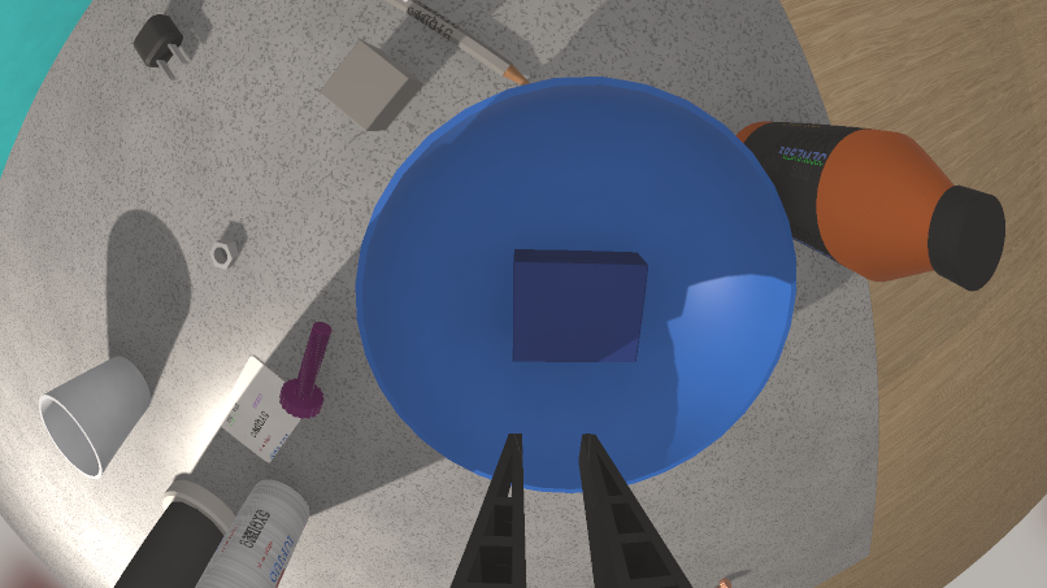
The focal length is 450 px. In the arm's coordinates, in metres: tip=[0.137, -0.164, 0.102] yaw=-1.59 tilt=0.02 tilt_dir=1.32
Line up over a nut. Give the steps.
Nut: at (218, 256)
Spot straight below the gripper: (537, 283)
Offset right in the picture ≈ -0.194 m
Offset up in the picture ≈ 0.005 m
Picture right, in the arm's axes = (cos(yaw), sin(yaw)) = (cos(-1.59), sin(-1.59)) = (-0.019, -1.000)
Picture up, in the arm's axes = (-sin(yaw), cos(yaw)) = (1.000, -0.019)
Move = offset right × picture right + offset up × picture up = -0.194 × (-0.019, -1.000) + 0.005 × (1.000, -0.019) = (0.009, 0.194) m
Goal = tip + move = (0.137, -0.164) + (0.009, 0.194) = (0.146, 0.030) m
Length of the move = √(0.009² + 0.194²) = 0.194 m
Lined up before the move (within 0.02 m)? 0.194 ≥ 0.02, so no
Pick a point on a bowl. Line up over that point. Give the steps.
Bowl: at (576, 197)
Spot straight below the gripper: (537, 283)
Offset right in the picture ≈ 0.019 m
Offset up in the picture ≈ 0.037 m
Picture right, in the arm's axes = (cos(yaw), sin(yaw)) = (cos(-1.59), sin(-1.59)) = (-0.019, -1.000)
Picture up, in the arm's axes = (-sin(yaw), cos(yaw)) = (1.000, -0.019)
Move = offset right × picture right + offset up × picture up = 0.019 × (-0.019, -1.000) + 0.037 × (1.000, -0.019) = (0.037, -0.020) m
Goal = tip + move = (0.137, -0.164) + (0.037, -0.020) = (0.174, -0.184) m
Length of the move = √(0.037² + (-0.020)²) = 0.042 m
Lined up before the move (within 0.02 m)? 0.042 ≥ 0.02, so no
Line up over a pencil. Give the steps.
Pencil: at (460, 38)
Spot straight below the gripper: (537, 283)
Offset right in the picture ≈ -0.039 m
Offset up in the picture ≈ 0.116 m
Picture right, in the arm's axes = (cos(yaw), sin(yaw)) = (cos(-1.59), sin(-1.59)) = (-0.019, -1.000)
Picture up, in the arm's axes = (-sin(yaw), cos(yaw)) = (1.000, -0.019)
Move = offset right × picture right + offset up × picture up = -0.039 × (-0.019, -1.000) + 0.116 × (1.000, -0.019) = (0.117, 0.037) m
Goal = tip + move = (0.137, -0.164) + (0.117, 0.037) = (0.254, -0.127) m
Length of the move = √(0.117² + 0.037²) = 0.123 m
Lined up before the move (within 0.02 m)? 0.123 ≥ 0.02, so no
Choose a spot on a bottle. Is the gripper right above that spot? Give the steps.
Bottle: at (878, 203)
Spot straight below the gripper: (537, 283)
Offset right in the picture ≈ 0.106 m
Offset up in the picture ≈ 0.062 m
Picture right, in the arm's axes = (cos(yaw), sin(yaw)) = (cos(-1.59), sin(-1.59)) = (-0.019, -1.000)
Picture up, in the arm's axes = (-sin(yaw), cos(yaw)) = (1.000, -0.019)
Move = offset right × picture right + offset up × picture up = 0.106 × (-0.019, -1.000) + 0.062 × (1.000, -0.019) = (0.060, -0.107) m
Goal = tip + move = (0.137, -0.164) + (0.060, -0.107) = (0.197, -0.271) m
Length of the move = √(0.060² + (-0.107)²) = 0.123 m
Lined up (within 0.02 m)? 0.123 ≥ 0.02, so no
